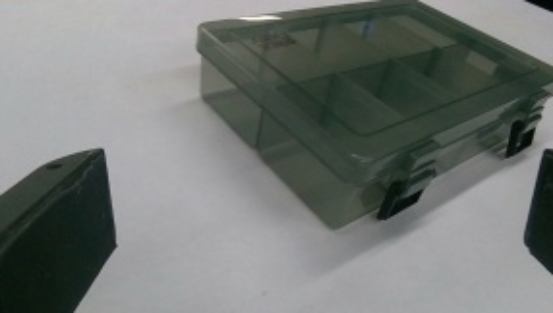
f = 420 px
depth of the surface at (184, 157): 21.8 cm
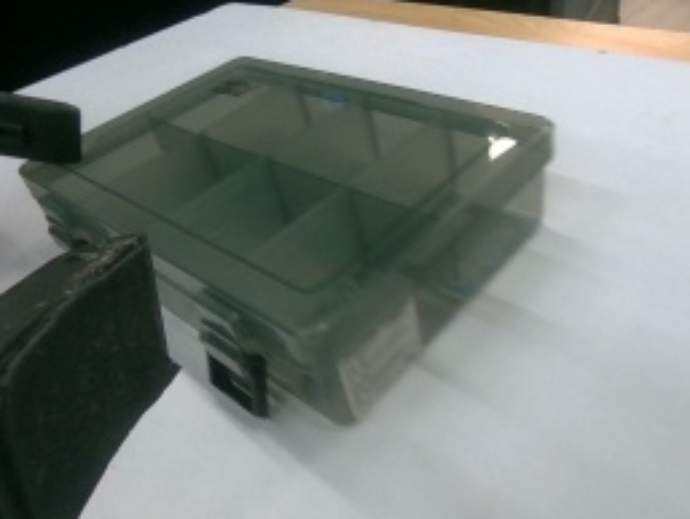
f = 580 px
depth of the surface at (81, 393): 7.4 cm
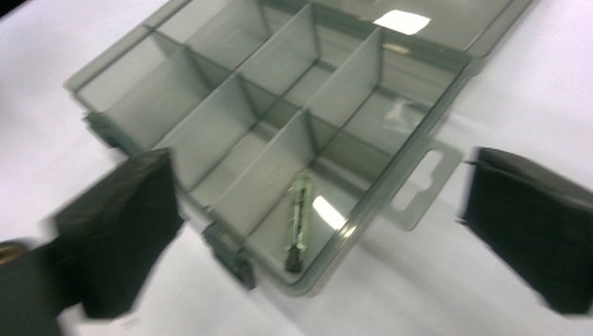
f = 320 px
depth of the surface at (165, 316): 15.6 cm
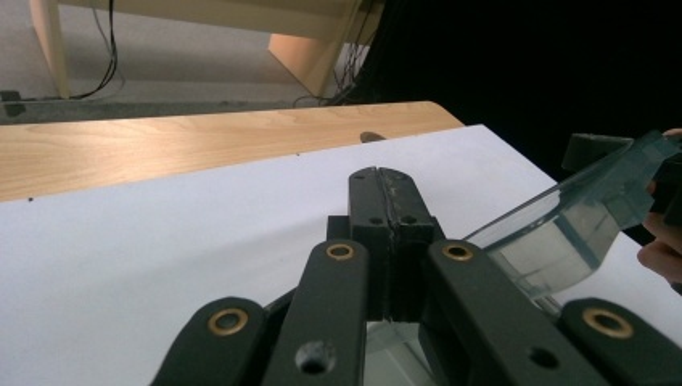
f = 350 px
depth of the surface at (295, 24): 157.3 cm
